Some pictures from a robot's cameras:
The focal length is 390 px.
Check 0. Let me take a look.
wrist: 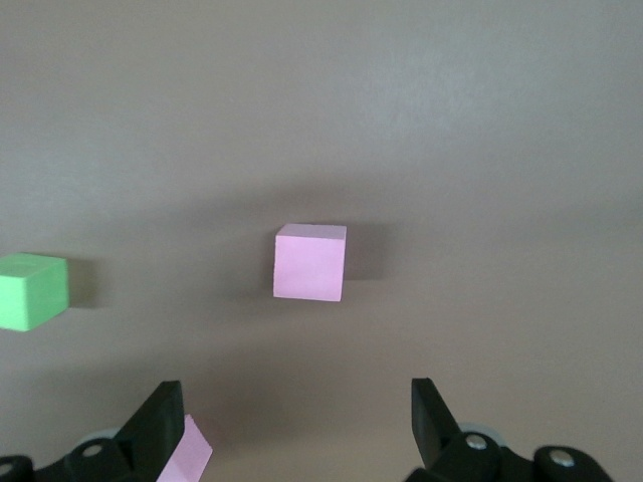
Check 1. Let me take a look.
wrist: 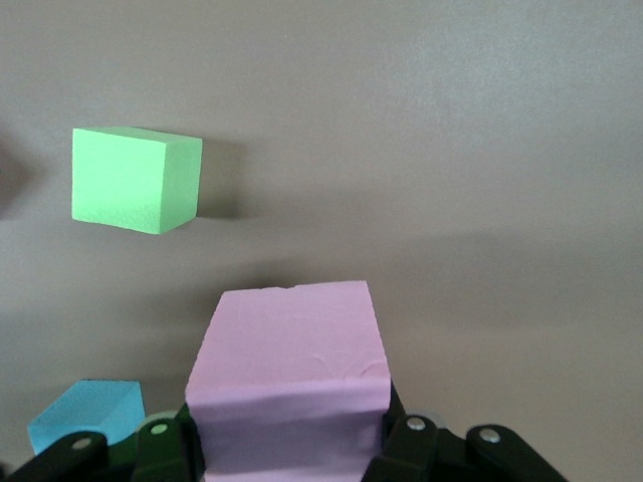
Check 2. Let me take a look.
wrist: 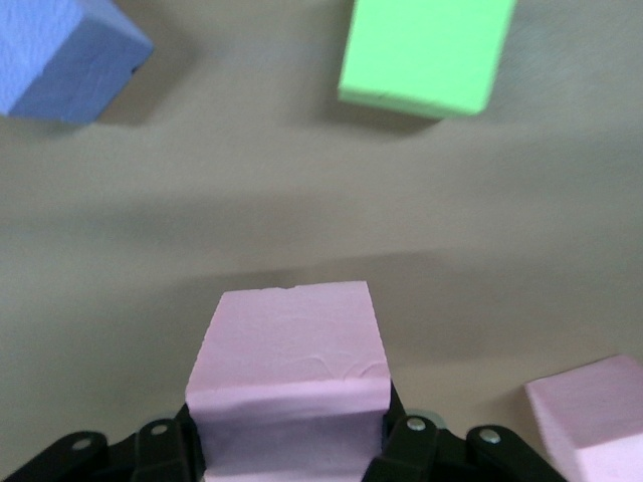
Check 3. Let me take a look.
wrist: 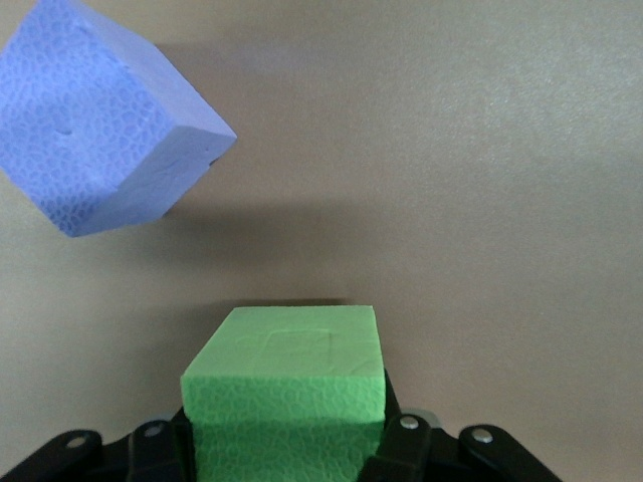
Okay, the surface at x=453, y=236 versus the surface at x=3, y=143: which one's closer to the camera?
the surface at x=3, y=143

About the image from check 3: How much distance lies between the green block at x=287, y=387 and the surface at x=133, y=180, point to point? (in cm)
8.7 cm

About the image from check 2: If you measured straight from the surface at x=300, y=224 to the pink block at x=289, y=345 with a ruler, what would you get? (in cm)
11.4 cm

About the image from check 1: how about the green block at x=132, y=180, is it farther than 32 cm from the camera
no

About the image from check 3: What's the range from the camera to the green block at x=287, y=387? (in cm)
11.0 cm

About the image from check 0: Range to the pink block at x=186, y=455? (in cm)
44.5 cm

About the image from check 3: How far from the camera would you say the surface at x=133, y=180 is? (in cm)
13.4 cm

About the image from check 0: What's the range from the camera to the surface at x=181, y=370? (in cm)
46.0 cm

